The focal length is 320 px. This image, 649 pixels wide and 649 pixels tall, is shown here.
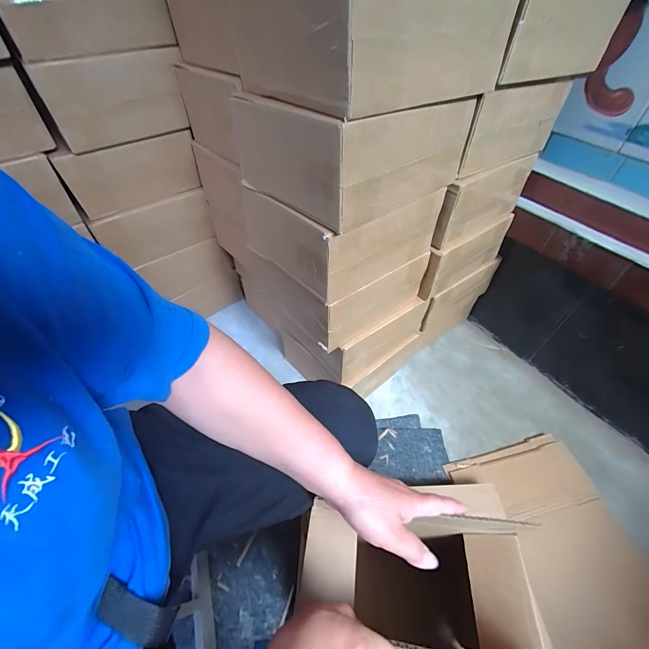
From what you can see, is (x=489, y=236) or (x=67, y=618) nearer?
(x=67, y=618)

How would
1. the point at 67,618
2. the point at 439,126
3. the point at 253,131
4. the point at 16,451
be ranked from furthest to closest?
the point at 253,131 > the point at 439,126 > the point at 67,618 > the point at 16,451

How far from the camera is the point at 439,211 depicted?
556 millimetres

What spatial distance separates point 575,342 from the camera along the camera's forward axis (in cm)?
80.3

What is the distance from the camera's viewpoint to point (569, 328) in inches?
31.38

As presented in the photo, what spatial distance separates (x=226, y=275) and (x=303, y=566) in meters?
0.747

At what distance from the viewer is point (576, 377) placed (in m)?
0.837

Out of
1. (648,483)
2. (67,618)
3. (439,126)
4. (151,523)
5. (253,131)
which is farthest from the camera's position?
(648,483)

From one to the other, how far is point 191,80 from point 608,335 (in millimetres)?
1012

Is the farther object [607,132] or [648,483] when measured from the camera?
[648,483]

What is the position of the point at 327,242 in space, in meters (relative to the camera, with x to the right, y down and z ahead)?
(0.004, -0.110, 0.435)

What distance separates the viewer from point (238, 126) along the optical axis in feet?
1.647

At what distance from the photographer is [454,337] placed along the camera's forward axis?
962 mm

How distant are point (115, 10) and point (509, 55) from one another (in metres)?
0.693

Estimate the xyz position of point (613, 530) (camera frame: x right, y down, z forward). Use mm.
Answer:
(590, 419, 659)

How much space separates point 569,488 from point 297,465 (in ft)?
2.294

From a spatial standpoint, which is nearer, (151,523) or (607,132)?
(151,523)

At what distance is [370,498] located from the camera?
31.4 cm

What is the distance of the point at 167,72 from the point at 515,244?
2.660ft

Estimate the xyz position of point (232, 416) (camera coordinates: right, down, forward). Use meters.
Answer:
(-0.090, 0.091, 0.318)

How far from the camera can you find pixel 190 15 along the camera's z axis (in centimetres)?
53.5

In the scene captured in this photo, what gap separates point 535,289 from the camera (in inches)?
32.22

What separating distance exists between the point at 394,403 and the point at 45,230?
2.501ft
